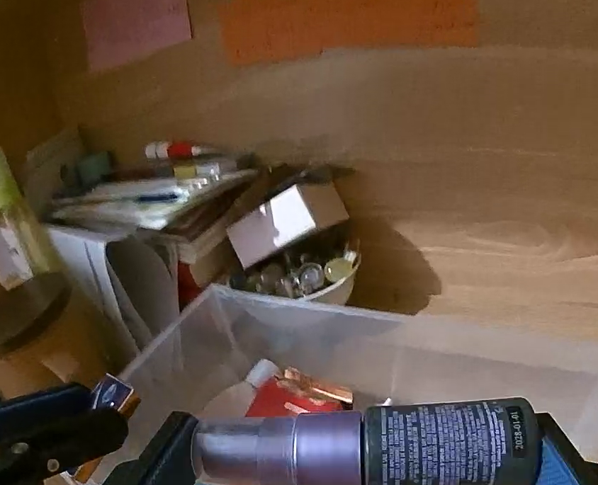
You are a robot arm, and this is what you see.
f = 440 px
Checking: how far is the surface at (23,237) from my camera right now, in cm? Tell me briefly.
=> Somewhere near 29.5cm.
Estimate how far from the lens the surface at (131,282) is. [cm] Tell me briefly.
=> I'd estimate 30.1cm.
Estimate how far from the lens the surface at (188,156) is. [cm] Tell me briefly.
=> Roughly 39.2cm from the viewpoint.
